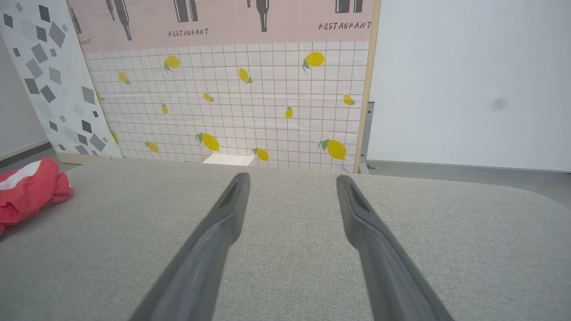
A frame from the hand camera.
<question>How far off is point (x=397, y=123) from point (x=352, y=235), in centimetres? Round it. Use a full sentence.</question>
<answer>Going straight from point (x=352, y=235) to point (x=397, y=123) covers 107 cm.</answer>
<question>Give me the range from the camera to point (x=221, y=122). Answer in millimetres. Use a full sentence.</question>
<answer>The distance between the lens and point (x=221, y=122) is 1016 mm.</answer>
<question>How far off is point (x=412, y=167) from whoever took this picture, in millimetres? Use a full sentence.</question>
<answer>Looking through the camera, point (x=412, y=167) is about 1095 mm away.</answer>
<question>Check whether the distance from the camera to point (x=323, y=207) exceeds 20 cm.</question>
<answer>Yes.</answer>
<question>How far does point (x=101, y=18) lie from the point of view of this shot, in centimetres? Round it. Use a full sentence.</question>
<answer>The estimated depth of point (x=101, y=18) from the camera is 91 cm.</answer>
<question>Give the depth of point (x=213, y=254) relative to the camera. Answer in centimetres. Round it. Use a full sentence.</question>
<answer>Point (x=213, y=254) lies at roughly 7 cm from the camera.</answer>
